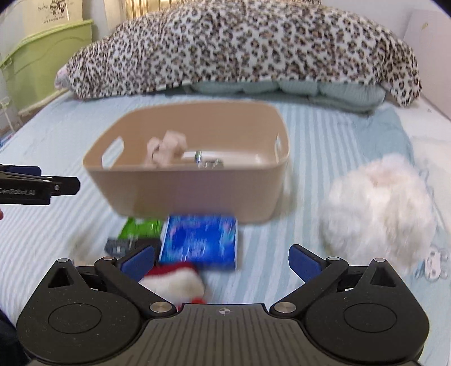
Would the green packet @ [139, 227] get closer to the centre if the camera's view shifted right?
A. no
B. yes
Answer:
A
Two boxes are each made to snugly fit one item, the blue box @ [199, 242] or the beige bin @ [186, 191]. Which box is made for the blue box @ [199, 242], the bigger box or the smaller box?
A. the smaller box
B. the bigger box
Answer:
A
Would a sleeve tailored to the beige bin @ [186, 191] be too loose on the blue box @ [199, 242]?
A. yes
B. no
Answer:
A
